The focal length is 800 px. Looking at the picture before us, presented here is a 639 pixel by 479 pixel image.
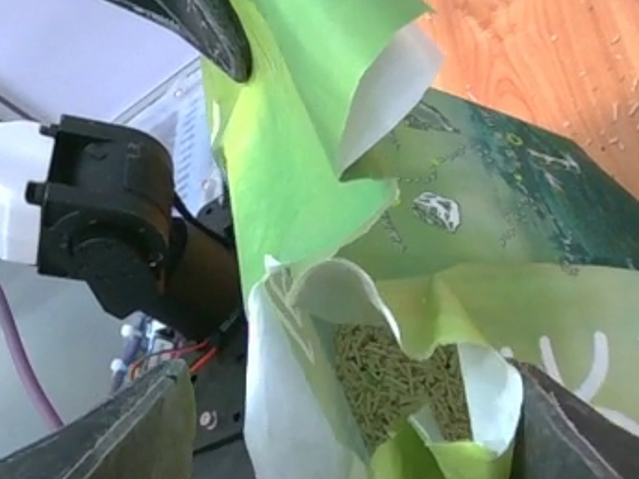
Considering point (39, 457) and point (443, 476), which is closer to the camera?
point (39, 457)

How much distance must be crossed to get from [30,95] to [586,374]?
0.743 metres

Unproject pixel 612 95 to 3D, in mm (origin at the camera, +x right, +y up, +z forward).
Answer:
(150, 73, 406)

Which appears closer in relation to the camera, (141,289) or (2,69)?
(141,289)

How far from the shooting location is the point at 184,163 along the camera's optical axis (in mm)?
668

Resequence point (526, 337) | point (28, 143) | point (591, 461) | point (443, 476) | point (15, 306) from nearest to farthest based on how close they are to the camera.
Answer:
point (591, 461), point (443, 476), point (526, 337), point (28, 143), point (15, 306)

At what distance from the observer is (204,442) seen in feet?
1.525

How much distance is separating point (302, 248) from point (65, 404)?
512 millimetres

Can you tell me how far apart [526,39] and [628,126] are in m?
0.108

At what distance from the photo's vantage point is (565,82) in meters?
0.433

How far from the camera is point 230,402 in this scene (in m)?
0.467

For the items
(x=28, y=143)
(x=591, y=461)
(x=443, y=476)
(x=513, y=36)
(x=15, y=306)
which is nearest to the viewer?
(x=591, y=461)

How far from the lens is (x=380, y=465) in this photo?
126mm

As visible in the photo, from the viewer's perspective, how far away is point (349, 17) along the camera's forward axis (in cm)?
13.7

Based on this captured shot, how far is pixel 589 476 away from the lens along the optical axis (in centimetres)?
8.8

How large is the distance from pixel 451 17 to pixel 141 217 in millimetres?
251

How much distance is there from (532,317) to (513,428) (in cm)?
3.5

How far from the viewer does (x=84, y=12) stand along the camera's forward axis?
72.5 cm

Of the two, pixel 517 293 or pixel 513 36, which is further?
pixel 513 36

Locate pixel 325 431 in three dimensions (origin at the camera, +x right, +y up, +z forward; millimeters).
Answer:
(1, -31, 126)

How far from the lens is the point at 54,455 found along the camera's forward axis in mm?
97

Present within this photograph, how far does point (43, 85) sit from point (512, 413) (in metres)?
0.746

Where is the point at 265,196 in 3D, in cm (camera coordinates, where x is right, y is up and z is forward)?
(-1.2, 0.9, 18.1)
